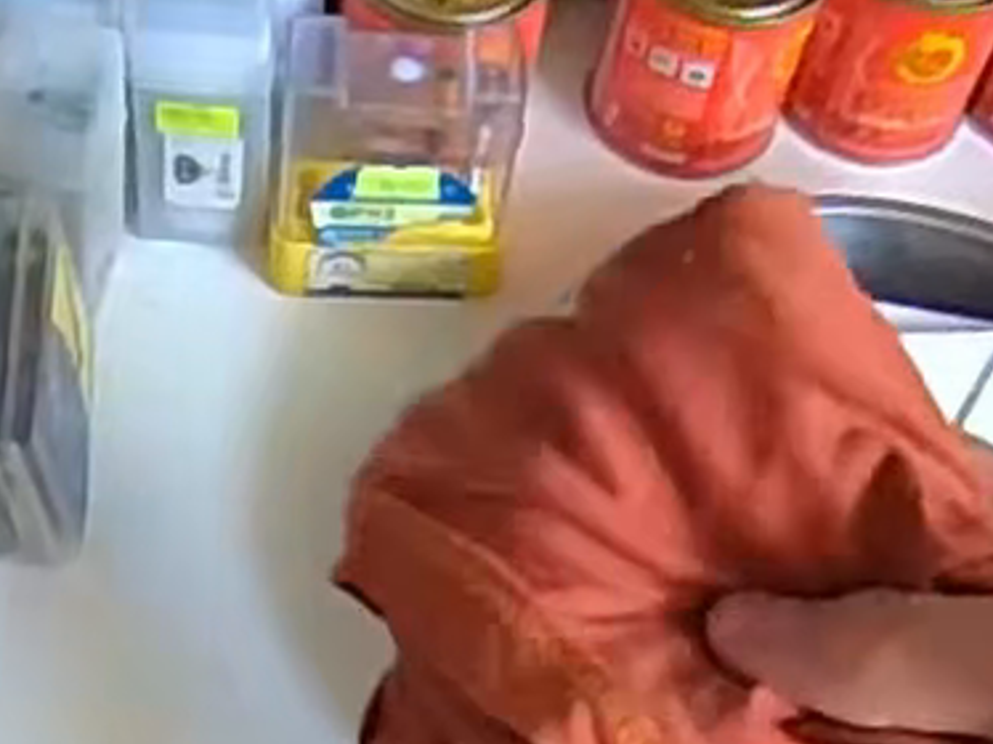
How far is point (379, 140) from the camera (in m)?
0.49
